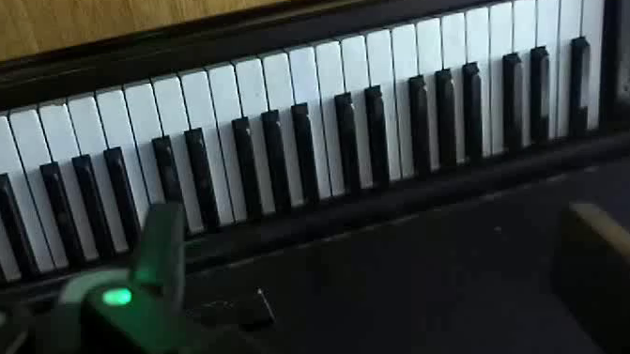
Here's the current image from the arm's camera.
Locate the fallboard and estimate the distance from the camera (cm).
(428, 281), 59.5 cm
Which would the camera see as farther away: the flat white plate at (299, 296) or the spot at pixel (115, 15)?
Not found.
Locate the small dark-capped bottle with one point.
Not in the image.
